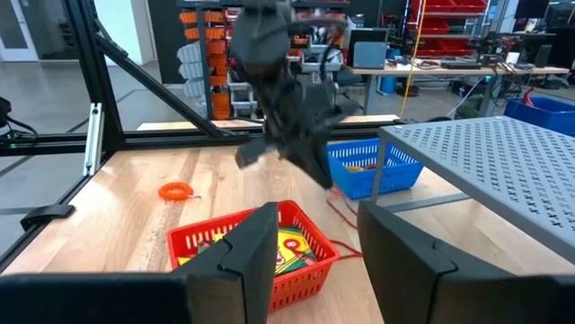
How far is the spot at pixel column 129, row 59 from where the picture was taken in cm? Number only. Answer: 56.7
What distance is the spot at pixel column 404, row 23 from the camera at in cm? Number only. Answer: 420.3
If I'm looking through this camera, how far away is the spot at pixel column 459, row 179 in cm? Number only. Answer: 26.8
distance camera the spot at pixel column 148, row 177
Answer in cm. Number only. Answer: 53.2
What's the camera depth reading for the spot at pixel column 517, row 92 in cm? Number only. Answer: 284.4
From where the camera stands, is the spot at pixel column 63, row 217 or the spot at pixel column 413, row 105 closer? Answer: spot at pixel column 63, row 217
